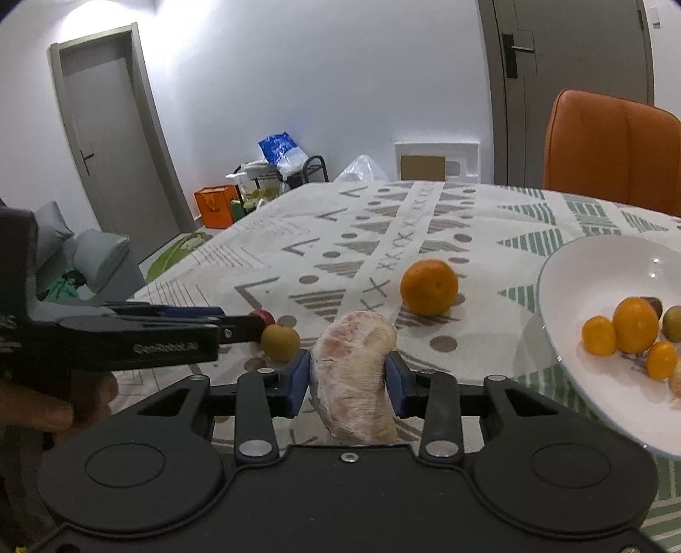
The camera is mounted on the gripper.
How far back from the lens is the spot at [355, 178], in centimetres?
159.0 centimetres.
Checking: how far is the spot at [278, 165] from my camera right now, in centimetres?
Somewhere near 172.8 centimetres.
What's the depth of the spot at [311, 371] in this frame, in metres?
I'd say 0.120 metres.
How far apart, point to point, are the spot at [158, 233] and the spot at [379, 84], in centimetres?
213.1 centimetres
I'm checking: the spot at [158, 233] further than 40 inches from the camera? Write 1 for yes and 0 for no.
1
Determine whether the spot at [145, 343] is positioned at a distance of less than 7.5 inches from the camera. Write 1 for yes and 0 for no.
1
